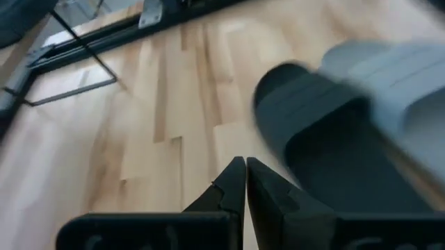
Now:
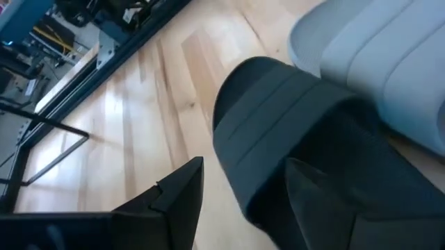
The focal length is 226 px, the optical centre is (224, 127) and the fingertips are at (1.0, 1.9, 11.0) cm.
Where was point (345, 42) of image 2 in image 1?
[363, 69]
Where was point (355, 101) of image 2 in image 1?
[361, 102]
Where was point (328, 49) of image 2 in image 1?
[352, 69]
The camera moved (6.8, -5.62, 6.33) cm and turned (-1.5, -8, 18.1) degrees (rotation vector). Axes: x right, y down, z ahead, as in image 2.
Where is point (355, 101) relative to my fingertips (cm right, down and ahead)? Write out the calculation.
Same point in image 1: (361, 102)
Lens distortion: small
Corrected for the turn = (361, 102) rotated by (1.5, 8, -18.1) degrees = (391, 42)
Disparity in y = 42 - 101 = -59 px
Pixels from centre = 42 - 127 = -85 px
Depth = (focal length * move down - pixels from centre * move ahead) / disparity = (226 * (-5.62) - (-85) * 6.33) / (-59) = (-1270.12 - (-538.05)) / (-59) = -732.07 / (-59) = 12.4 cm
Right of the camera = (x - centre x) * depth / focal length = (355 - 224) * 12.4 / 226 = 7.2 cm
Down from the camera = (y - centre y) * depth / focal length = (101 - 127) * 12.4 / 226 = -1.4 cm
Offset = (right, down, depth) - fingertips = (7.2, -1.4, 12.4) - (1.0, 1.9, 11.0) = (6.2, -3.3, 1.4) cm
Would closing now pinch that exact spot? no
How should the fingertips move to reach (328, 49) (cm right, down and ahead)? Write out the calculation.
Same point in image 1: (352, 69)
Lens distortion: small
Corrected for the turn = (352, 69) rotated by (1.5, 8, -18.1) degrees = (370, 11)
Disparity in x = 370 - 328 = 42 px
Pixels from centre = 370 - 224 = 146 px
Depth = (focal length * move right - pixels from centre * move ahead) / disparity = (226 * 6.8 - 146 * 6.33) / 42 = (1536.8 - 924.18) / 42 = 612.62 / 42 = 14.6 cm
Right of the camera = (x - centre x) * depth / focal length = (328 - 224) * 14.6 / 226 = 6.7 cm
Down from the camera = (y - centre y) * depth / focal length = (49 - 127) * 14.6 / 226 = -5.0 cm
Offset = (right, down, depth) - fingertips = (6.7, -5.0, 14.6) - (1.0, 1.9, 11.0) = (5.7, -6.9, 3.6) cm
Would closing now pinch that exact spot? no
